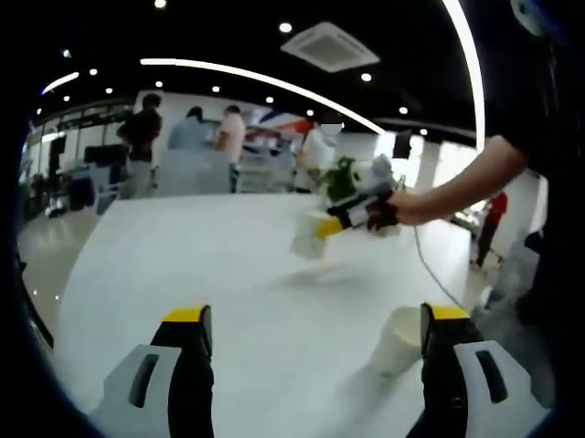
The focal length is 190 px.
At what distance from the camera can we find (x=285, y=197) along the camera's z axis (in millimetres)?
1257

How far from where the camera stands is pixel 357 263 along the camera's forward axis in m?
0.559

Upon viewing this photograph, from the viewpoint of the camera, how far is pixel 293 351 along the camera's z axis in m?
0.244

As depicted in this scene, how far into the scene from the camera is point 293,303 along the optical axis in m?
0.351

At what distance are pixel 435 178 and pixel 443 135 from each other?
1326 millimetres

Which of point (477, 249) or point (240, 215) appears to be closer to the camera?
point (240, 215)

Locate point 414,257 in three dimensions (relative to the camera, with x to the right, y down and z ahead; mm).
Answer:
(395, 129, 664)

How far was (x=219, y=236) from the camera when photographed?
552mm

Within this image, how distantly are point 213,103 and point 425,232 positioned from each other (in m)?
5.498

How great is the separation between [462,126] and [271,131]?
203.17 inches

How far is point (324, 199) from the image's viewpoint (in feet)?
3.242

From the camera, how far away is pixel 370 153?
5.667 metres

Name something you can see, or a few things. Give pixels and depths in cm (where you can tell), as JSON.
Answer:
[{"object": "table", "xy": [201, 265], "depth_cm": 39.7}, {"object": "blurred cup", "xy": [309, 241], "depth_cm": 36.5}, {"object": "thin cable", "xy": [432, 274]}]

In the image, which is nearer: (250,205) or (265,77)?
(250,205)

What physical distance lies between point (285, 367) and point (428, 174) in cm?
574.6

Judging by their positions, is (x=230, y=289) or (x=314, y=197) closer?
(x=230, y=289)

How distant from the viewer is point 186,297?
0.290m

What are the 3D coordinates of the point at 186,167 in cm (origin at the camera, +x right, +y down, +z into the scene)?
(-71.1, -32.4, 91.1)
